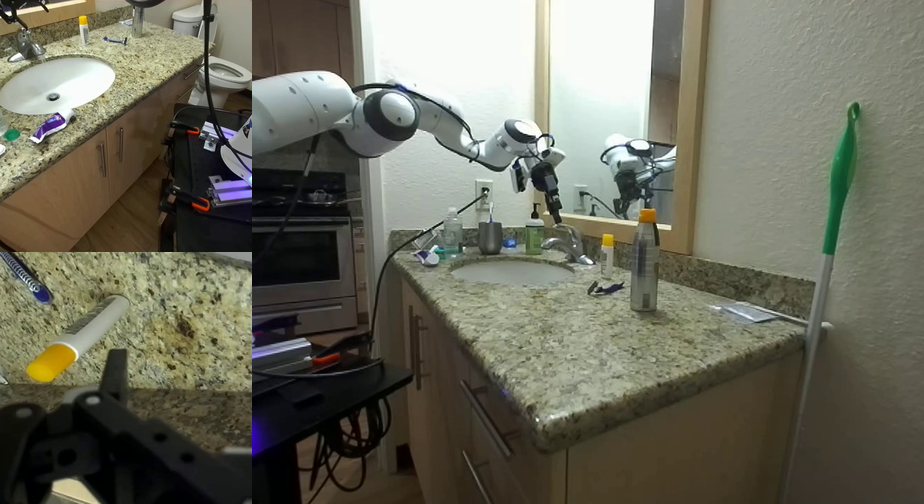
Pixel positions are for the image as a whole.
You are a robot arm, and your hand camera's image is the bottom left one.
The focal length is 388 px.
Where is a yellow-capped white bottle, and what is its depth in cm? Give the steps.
Position in the image: (95, 329)
Edges: (32, 379), (125, 297)
Size in pixels = √((125 - 32)² + (379 - 297)²) = 124 px
True size ≈ 11.8 cm
Distance from the camera = focal length · true size / size in pixels = 388 · 11.8 / 124 = 36.9 cm
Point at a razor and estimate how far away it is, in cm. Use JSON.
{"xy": [10, 260], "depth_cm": 44.8}
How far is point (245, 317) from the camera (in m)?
0.325
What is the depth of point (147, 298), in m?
0.375
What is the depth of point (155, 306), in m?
0.375
